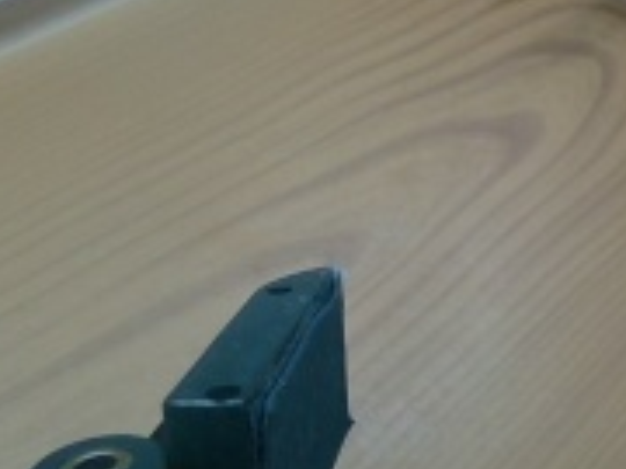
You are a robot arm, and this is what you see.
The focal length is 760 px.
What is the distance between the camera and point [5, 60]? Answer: 26.6 cm
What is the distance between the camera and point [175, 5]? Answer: 28.2 cm
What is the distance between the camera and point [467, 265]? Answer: 20.2 cm
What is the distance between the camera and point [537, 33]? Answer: 26.4 cm
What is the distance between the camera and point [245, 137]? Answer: 23.8 cm
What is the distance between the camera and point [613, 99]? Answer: 24.0 cm
